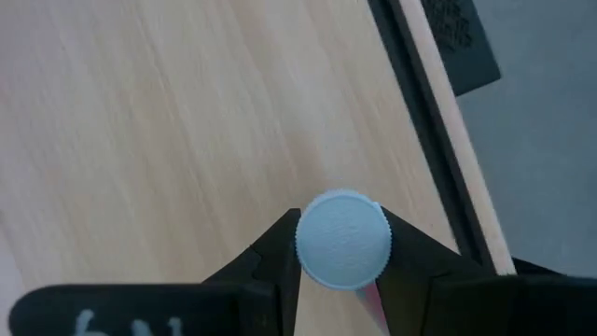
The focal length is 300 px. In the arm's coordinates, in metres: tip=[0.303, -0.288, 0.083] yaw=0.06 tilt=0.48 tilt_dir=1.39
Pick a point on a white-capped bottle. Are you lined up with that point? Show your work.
White-capped bottle: at (344, 237)
Spot straight below the gripper: (331, 220)
Gap right in the image ~ -0.002 m
Gap up in the image ~ -0.003 m
Image right, in the arm's axes = (cos(yaw), sin(yaw)) = (cos(0.06), sin(0.06)) = (0.998, 0.060)
Image up, in the arm's axes = (-sin(yaw), cos(yaw)) = (-0.060, 0.998)
Move = gap right * image right + gap up * image up = -0.002 * (0.998, 0.060) + (-0.003) * (-0.060, 0.998) = (-0.002, -0.003) m
Target = tip + move = (0.303, -0.288) + (-0.002, -0.003) = (0.301, -0.291) m
Distance to move = sqrt((-0.002)**2 + (-0.003)**2) = 0.004 m
Lined up (within 0.02 m)? 0.004 < 0.02, so yes
